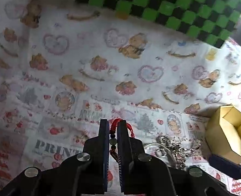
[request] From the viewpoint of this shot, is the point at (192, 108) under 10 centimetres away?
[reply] no
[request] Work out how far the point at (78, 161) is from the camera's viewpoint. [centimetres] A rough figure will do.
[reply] 7 centimetres or so.
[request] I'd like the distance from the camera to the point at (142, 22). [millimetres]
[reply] The point at (142, 22) sits about 170 millimetres away.
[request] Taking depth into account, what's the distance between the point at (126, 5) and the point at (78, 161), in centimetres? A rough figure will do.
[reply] Looks like 13 centimetres.
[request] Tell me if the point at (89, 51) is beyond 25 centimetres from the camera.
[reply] no
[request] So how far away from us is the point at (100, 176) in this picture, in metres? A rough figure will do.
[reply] Looks like 0.07 metres.
